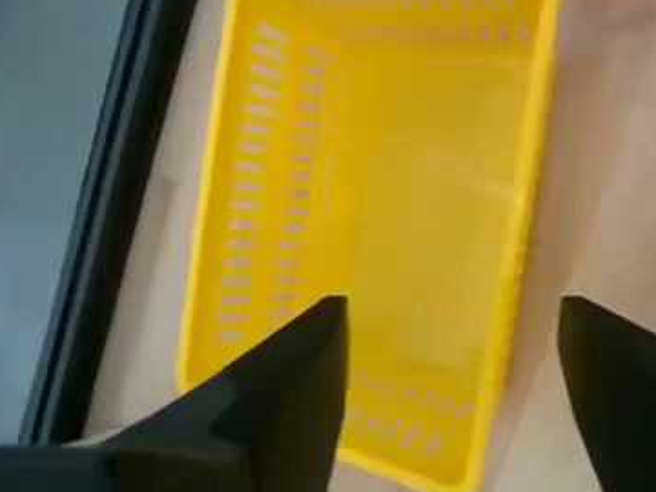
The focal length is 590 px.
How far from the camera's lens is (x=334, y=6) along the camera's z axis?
0.20m

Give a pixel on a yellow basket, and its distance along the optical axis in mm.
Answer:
[381, 206], 231 mm

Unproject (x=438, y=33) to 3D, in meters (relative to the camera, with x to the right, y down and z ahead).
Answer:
(0.039, -0.075, 0.202)

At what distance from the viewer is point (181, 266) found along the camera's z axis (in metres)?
0.29

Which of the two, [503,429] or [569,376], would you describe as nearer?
[569,376]

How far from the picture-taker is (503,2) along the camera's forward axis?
171mm

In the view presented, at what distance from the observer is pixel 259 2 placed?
0.20 metres

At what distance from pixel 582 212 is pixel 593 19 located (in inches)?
2.59

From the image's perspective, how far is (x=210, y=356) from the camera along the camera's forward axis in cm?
21.3

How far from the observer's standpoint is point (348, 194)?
239 millimetres

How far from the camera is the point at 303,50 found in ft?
0.72

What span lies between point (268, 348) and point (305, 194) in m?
0.15

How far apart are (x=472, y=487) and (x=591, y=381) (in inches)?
3.14

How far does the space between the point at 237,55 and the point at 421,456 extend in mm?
142

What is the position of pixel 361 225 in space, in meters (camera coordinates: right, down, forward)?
(0.014, -0.008, 0.236)

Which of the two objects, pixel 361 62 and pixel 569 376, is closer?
pixel 569 376

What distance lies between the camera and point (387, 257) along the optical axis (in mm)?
230

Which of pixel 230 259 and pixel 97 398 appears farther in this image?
pixel 97 398
